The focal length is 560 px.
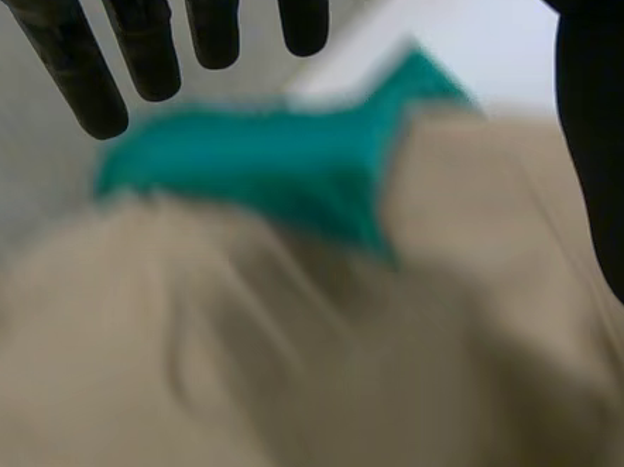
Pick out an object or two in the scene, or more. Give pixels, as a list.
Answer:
- beige cloth [292,405]

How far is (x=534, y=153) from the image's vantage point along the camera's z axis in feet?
0.826

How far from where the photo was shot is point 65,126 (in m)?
0.552

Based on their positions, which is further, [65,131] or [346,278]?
[65,131]

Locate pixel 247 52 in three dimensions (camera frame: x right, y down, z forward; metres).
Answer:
(-0.070, -0.197, 0.612)

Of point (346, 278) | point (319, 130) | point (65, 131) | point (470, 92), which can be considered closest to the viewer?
point (346, 278)

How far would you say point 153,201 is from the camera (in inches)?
10.94

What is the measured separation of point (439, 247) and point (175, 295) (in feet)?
0.356

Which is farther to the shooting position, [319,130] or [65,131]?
[65,131]

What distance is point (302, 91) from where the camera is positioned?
1.945ft

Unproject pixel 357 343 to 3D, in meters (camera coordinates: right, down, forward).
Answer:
(0.016, 0.040, 0.198)

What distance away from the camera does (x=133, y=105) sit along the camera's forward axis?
574mm

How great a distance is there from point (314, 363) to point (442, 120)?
13.9 cm

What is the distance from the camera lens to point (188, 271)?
233 mm

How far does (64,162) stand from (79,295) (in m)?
0.352

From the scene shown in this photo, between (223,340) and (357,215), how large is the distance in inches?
2.76

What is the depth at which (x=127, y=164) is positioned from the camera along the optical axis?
317 mm

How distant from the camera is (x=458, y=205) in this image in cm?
23.7
